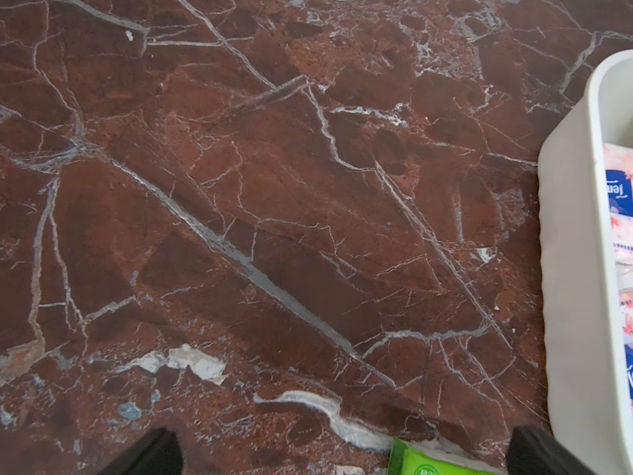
the spot at pixel (111, 454) depth (from camera) (millimetres): 174
distance from camera to the spot at pixel (578, 383) (millimetres): 161
camera-to-spot at pixel (142, 317) distance (millimetres): 195
range the spot at pixel (142, 317) to the spot at pixel (81, 436) (millimetres): 57
Euclidean distance the spot at pixel (252, 371) to the spot at pixel (556, 304) (millimetres): 174
Distance (the spot at pixel (111, 454), the spot at pixel (578, 383)) (millimetres): 232
